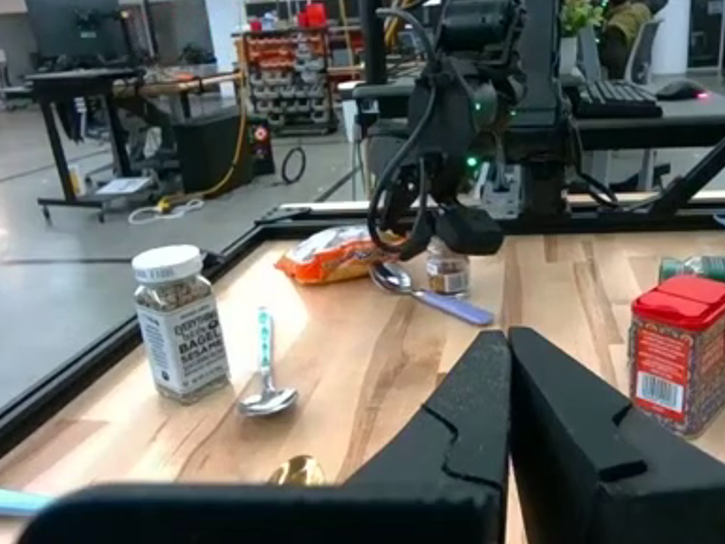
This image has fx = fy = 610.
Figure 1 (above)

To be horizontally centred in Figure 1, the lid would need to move right.
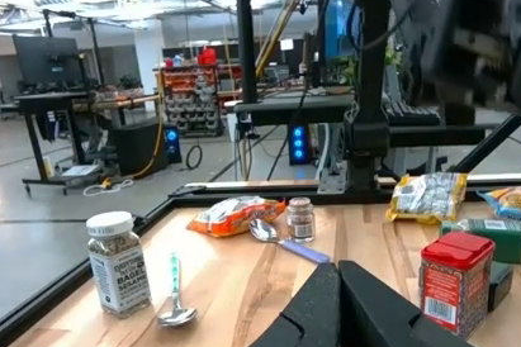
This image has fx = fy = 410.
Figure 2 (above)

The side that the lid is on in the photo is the right.
